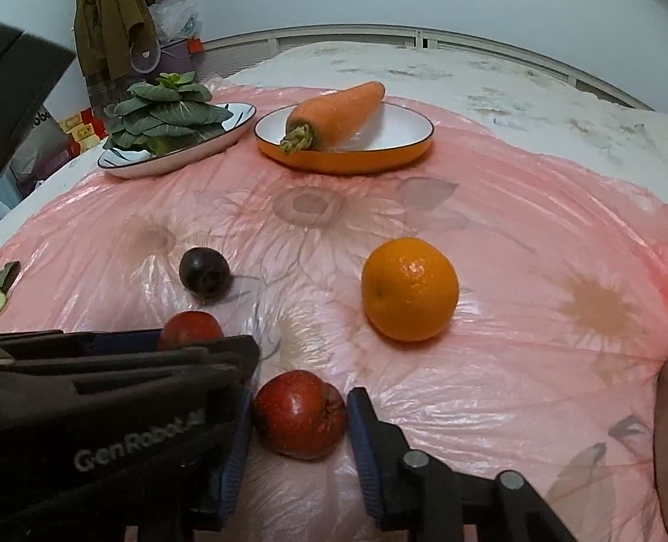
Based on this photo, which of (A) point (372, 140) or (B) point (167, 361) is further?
(A) point (372, 140)

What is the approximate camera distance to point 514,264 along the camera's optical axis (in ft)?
0.557

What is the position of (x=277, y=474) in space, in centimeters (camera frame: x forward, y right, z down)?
(9.7, -1.8, 7.0)

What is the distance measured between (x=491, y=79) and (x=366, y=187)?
26.50 inches

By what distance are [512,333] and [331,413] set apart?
9.6 cm

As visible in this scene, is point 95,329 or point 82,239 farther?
point 82,239

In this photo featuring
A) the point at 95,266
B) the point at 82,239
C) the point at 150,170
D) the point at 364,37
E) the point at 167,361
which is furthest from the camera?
the point at 364,37

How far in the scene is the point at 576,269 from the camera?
0.166m

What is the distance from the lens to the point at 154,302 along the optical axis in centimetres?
15.4

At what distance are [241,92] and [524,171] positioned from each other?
401 millimetres

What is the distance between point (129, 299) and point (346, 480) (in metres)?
0.142

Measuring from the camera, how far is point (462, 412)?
11.2 centimetres

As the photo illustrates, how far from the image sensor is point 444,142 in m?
0.291

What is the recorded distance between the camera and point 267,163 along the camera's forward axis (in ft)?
0.860

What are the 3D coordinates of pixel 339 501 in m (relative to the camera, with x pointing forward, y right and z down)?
(0.090, 0.004, 0.076)

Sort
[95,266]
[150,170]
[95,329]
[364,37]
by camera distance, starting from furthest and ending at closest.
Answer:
[364,37]
[150,170]
[95,266]
[95,329]

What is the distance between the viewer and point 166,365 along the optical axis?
2.87 inches

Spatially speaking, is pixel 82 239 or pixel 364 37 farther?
pixel 364 37

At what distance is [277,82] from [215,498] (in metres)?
0.595

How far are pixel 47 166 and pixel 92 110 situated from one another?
53.1cm

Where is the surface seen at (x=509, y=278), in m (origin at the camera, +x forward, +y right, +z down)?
(0.162, 0.096, 0.001)

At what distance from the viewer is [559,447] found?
95 mm

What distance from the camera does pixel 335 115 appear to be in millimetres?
249
